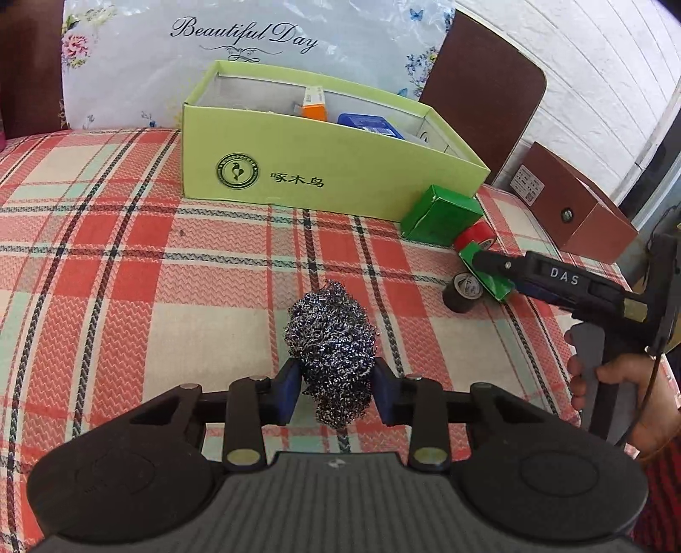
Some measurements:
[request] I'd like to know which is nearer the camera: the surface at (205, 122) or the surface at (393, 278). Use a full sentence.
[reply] Of the two, the surface at (205, 122) and the surface at (393, 278), the one nearest the camera is the surface at (205, 122).
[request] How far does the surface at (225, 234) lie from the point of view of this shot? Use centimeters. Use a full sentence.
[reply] The surface at (225, 234) sits 23.4 cm from the camera.
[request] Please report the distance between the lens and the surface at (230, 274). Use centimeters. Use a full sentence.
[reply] The z-distance from the camera to the surface at (230, 274) is 21.4 cm.
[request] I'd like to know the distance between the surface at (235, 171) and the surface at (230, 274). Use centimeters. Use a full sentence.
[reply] Going straight from the surface at (235, 171) to the surface at (230, 274) covers 8.7 cm.
